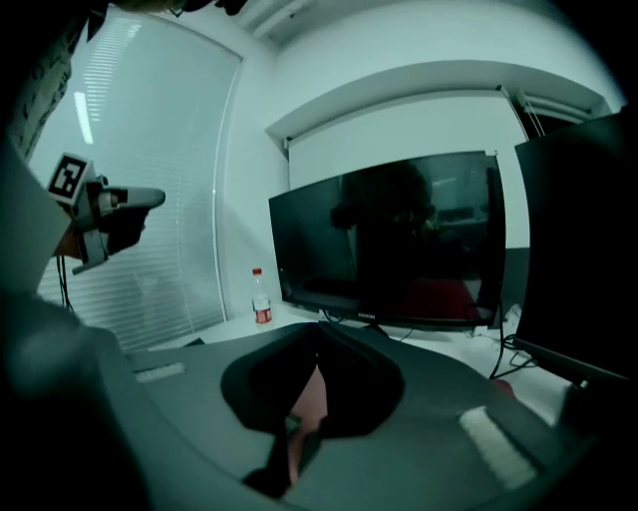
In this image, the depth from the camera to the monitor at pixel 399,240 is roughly 11.5 in.
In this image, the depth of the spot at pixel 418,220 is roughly 10.4 in.
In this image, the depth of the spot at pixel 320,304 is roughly 17.4 in.
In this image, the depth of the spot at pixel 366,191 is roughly 12.3 in.
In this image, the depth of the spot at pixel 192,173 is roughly 18.8 in.
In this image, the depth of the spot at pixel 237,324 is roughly 20.9 in.
